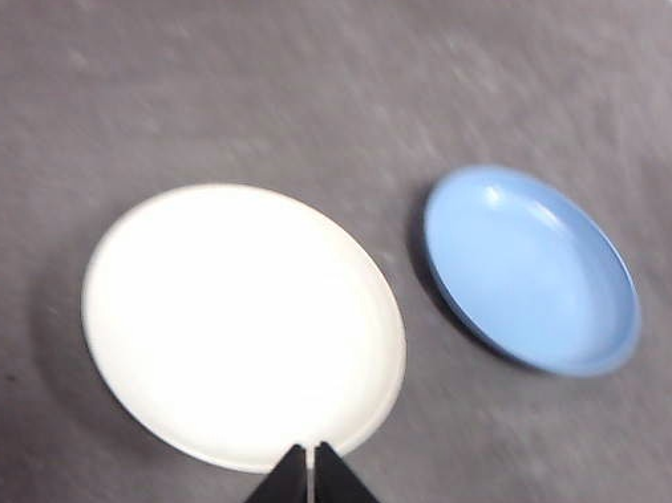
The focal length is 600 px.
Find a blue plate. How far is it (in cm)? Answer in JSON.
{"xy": [527, 270], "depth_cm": 51.8}
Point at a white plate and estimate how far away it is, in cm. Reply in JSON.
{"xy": [243, 328], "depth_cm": 39.4}
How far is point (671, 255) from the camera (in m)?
0.61
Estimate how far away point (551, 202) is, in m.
0.56
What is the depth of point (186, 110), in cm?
47.7
